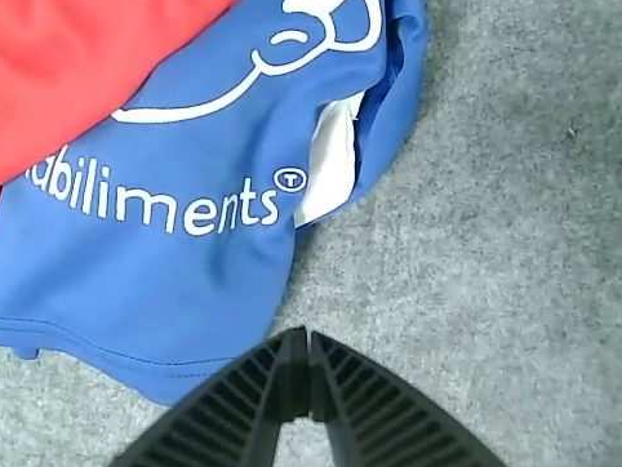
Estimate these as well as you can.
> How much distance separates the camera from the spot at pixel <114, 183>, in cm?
About 20 cm.
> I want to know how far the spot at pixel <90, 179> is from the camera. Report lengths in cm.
About 20 cm.
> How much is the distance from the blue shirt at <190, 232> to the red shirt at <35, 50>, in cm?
About 8 cm.
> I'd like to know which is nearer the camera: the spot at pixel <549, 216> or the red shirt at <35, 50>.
The red shirt at <35, 50>.
